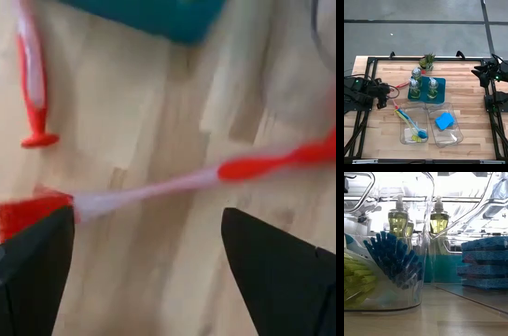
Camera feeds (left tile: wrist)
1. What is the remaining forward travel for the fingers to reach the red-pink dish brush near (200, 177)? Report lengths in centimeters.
Approx. 12.5 cm.
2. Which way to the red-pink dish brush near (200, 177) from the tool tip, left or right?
It's right for the red-pink dish brush near (200, 177).
